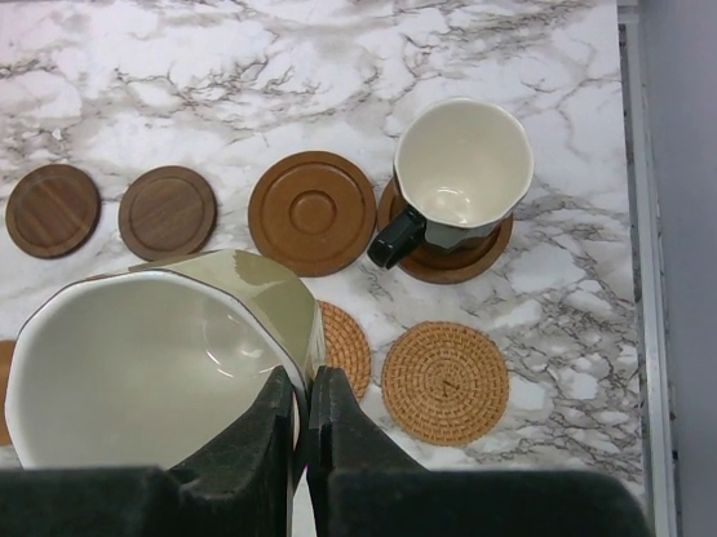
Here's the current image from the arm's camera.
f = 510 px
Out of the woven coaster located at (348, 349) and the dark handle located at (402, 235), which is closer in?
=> the dark handle
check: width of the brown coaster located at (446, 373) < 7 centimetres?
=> no
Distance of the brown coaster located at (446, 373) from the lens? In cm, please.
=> ~40.2 centimetres
